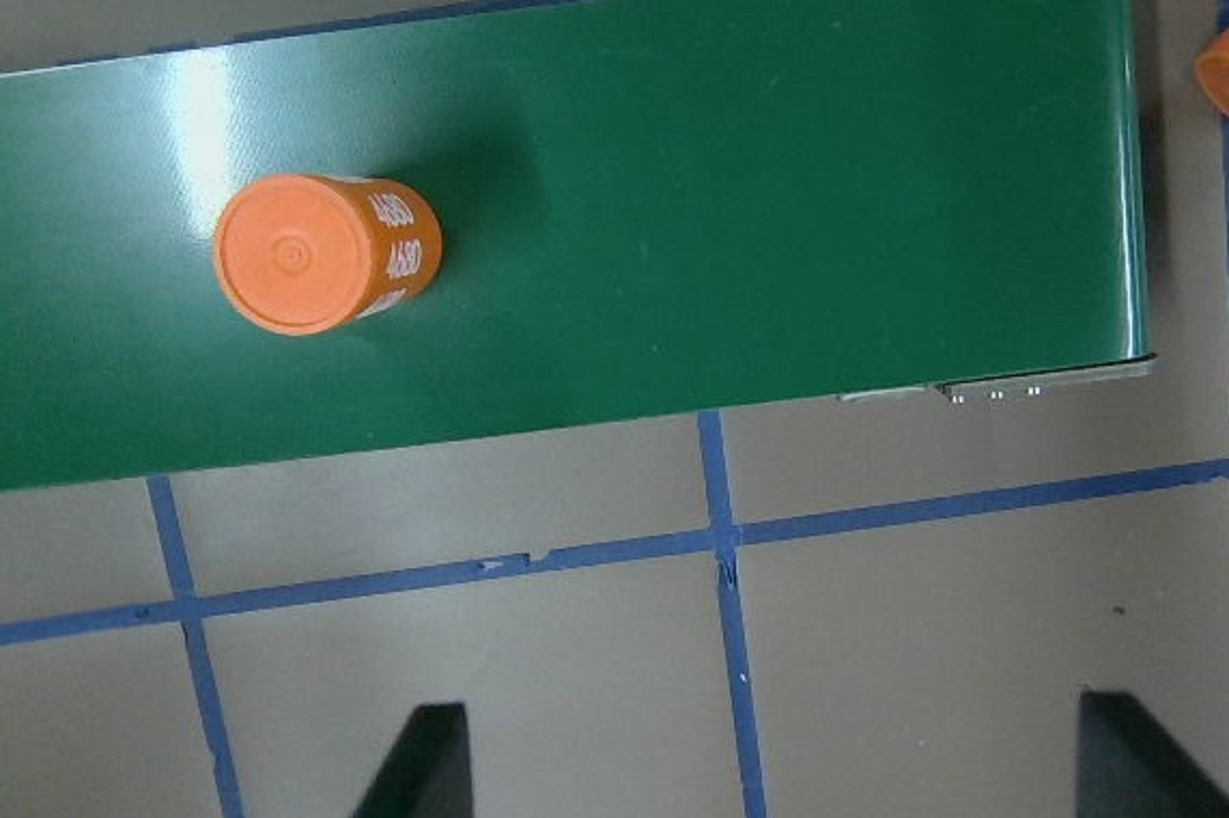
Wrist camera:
Prompt: Before I do anything, I need to know how wide the orange cylinder at (x=317, y=252) is. (Unit: centimetres) Digits only.
Response: 4.4

Prompt: Find the depth of the orange cylinder at (x=317, y=252). (Unit: centimetres) Digits only.
Response: 29.2

Prompt: what length is the orange cylinder at (x=317, y=252)
(Unit: centimetres) Digits only.
Response: 7.5

